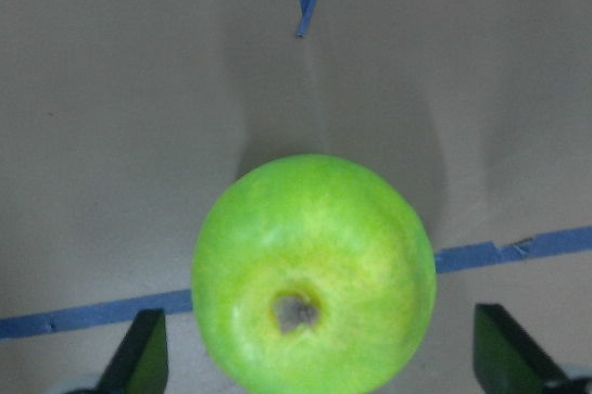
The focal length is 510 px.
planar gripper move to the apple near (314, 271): 0 cm left, 2 cm up
